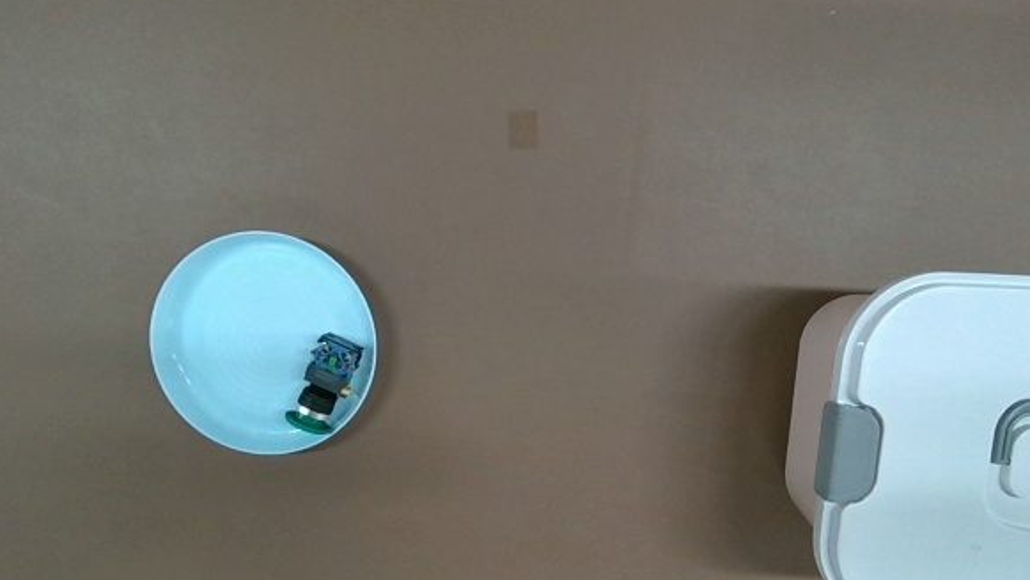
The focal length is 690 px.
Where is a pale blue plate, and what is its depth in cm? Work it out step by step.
Location: (240, 314)
Edges: (149, 343), (374, 343)
Size in the image = 374 − 149 = 225 px
Physical size ≈ 18.4 cm
Distance from the camera = focal length × physical size ÷ size in the image = 690 × 18.4 ÷ 225 = 56.4 cm
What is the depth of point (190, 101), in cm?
55.1
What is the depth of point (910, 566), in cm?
45.2
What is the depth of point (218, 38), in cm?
54.4
